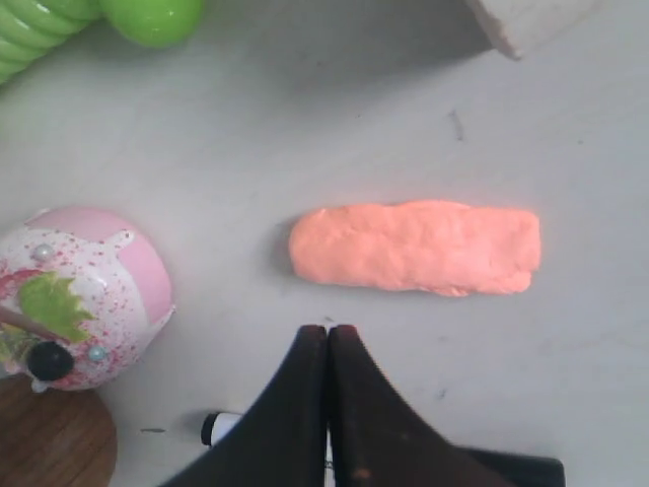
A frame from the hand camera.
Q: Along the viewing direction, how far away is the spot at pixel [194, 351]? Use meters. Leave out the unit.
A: 0.220
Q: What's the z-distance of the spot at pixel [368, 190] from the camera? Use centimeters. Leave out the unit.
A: 17.2
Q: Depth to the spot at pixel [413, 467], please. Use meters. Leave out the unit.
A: 0.065
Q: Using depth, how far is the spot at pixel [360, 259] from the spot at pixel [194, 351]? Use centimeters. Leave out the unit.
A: 9.9
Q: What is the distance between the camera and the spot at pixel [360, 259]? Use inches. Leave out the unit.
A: 6.5
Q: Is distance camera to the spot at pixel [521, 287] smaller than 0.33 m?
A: Yes.
